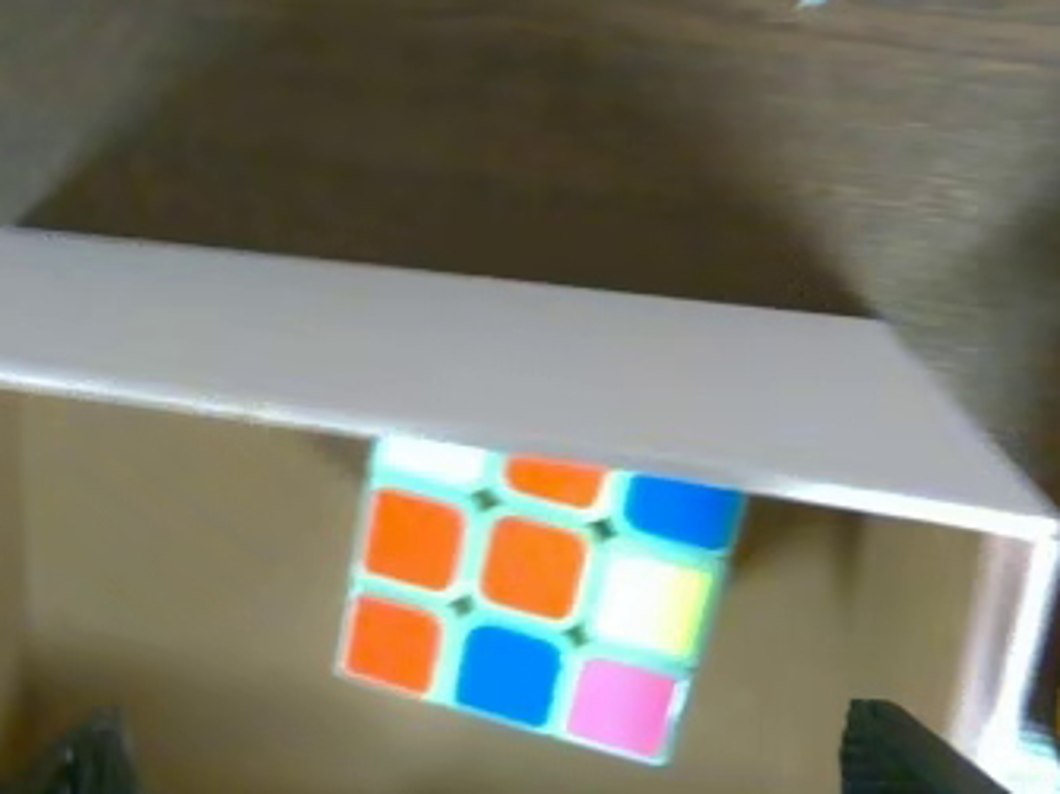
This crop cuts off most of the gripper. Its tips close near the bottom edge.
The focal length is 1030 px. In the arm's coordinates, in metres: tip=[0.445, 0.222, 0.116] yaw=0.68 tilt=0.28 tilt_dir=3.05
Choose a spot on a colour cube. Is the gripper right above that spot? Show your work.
Colour cube: at (539, 564)
Going straight down, the gripper lands at: (558, 494)
Offset right in the picture ≈ -0.003 m
Offset up in the picture ≈ -0.013 m
Picture right, in the arm's axes = (cos(yaw), sin(yaw)) = (cos(0.68), sin(0.68)) = (0.778, 0.629)
Picture up, in the arm's axes = (-sin(yaw), cos(yaw)) = (-0.629, 0.778)
Move = offset right * picture right + offset up * picture up = -0.003 * (0.778, 0.629) + (-0.013) * (-0.629, 0.778) = (0.006, -0.012) m
New position = tip + move = (0.445, 0.222) + (0.006, -0.012) = (0.451, 0.210) m
Length of the move = sqrt(0.006^2 + (-0.012)^2) = 0.013 m
Lined up (within 0.02 m)? 0.013 < 0.02, so yes
